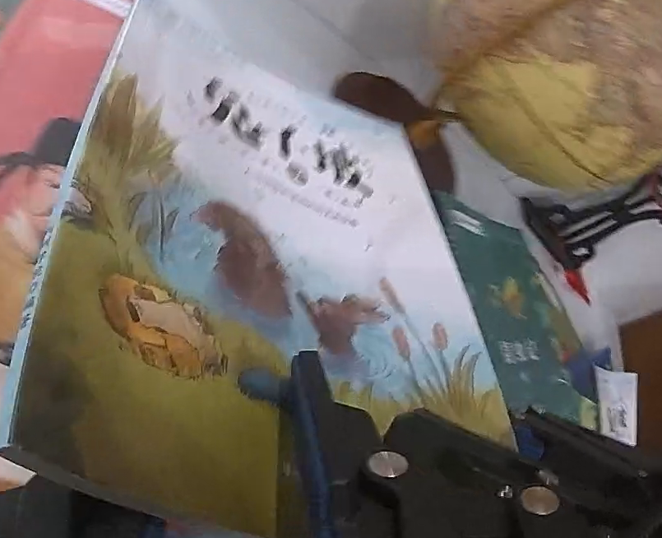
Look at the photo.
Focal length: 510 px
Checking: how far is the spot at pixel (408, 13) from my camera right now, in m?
Approximately 0.384 metres.
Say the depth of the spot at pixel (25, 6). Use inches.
Approximately 6.2 inches.
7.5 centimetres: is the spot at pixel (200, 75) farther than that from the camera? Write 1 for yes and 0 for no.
1
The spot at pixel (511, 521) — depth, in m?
Approximately 0.072 metres.
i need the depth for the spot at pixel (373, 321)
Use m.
Approximately 0.174 metres.
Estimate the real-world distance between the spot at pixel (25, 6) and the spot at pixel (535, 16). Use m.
Approximately 0.229 metres.
